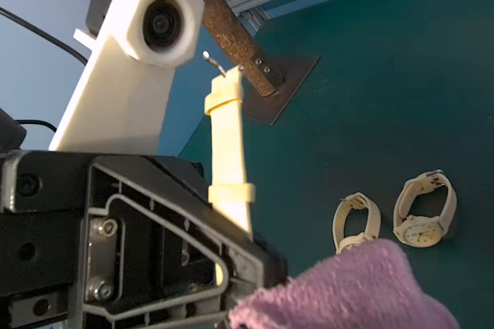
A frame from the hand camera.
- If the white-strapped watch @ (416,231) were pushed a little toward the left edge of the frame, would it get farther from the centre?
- no
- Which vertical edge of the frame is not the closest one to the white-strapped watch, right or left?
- left
